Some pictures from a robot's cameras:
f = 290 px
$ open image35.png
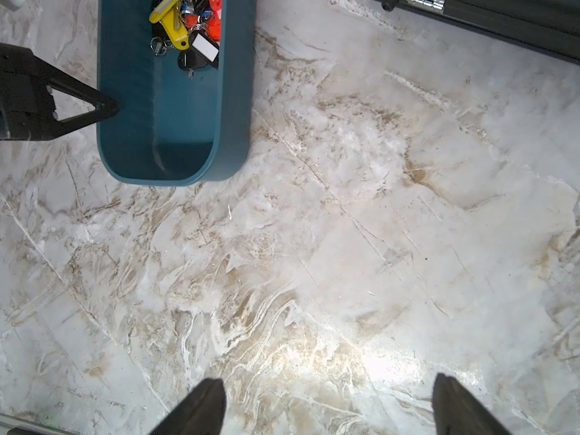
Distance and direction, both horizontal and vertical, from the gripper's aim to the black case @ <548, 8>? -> Right: 5.8 inches / up: 4.9 inches.
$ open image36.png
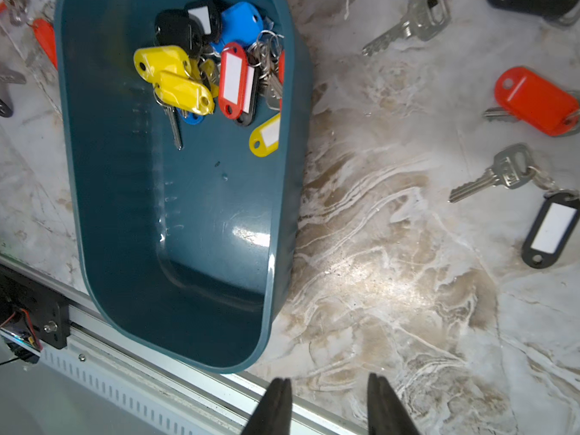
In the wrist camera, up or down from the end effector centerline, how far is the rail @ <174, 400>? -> Down: 8.8 inches.
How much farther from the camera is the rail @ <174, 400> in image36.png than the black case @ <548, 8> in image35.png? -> 5.3 inches.
